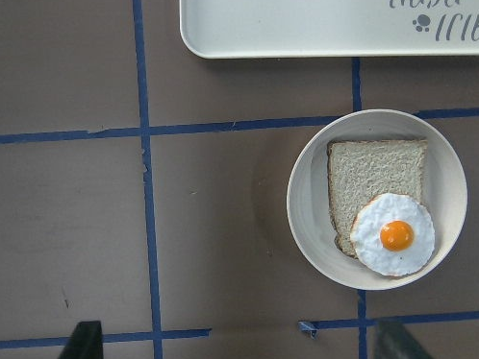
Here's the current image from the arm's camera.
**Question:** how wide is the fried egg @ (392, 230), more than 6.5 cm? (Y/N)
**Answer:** Y

